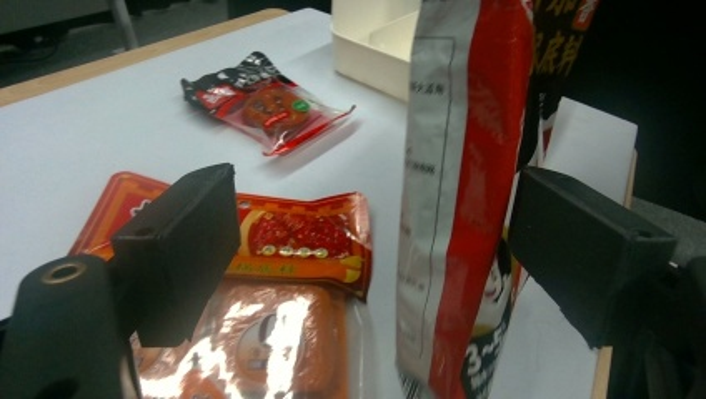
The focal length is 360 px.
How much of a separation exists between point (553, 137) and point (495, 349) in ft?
1.12

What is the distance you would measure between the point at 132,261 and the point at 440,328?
79 mm

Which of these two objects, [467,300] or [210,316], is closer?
[467,300]

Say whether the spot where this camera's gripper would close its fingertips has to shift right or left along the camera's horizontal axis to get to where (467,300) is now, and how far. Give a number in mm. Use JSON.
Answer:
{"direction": "right", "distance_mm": 26}

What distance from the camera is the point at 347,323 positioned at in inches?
8.46

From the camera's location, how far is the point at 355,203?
0.27m

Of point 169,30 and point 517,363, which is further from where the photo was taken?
point 169,30

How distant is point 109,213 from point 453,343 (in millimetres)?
237

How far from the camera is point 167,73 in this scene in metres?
0.40

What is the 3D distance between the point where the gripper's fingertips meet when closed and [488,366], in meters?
0.08

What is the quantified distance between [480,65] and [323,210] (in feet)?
0.68

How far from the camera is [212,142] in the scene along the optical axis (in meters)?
0.32

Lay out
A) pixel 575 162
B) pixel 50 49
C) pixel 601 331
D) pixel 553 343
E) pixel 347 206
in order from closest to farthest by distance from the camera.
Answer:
1. pixel 601 331
2. pixel 553 343
3. pixel 347 206
4. pixel 575 162
5. pixel 50 49

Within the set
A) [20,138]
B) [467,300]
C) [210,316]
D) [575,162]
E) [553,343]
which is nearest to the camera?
[467,300]

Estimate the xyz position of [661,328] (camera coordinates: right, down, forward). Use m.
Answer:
(0.056, 0.023, 0.065)

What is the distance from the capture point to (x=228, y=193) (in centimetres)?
9.4

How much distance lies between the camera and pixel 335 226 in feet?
0.88

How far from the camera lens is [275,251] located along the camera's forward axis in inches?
9.45

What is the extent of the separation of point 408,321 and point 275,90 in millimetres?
307

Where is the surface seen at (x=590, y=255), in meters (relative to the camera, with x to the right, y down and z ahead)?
(0.049, 0.012, 0.075)

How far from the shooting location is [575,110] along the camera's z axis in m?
0.45

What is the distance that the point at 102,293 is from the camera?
2.32 inches

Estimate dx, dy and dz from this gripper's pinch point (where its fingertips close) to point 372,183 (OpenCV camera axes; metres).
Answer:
(0.011, -0.009, 0.201)

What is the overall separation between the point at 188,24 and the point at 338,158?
2164 millimetres

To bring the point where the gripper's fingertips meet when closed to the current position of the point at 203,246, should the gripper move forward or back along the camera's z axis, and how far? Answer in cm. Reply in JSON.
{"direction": "back", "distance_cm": 2.6}

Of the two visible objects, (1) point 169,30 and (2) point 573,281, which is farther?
(1) point 169,30

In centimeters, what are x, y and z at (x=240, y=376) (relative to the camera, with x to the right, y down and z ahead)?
(-5.3, 8.4, 17.1)
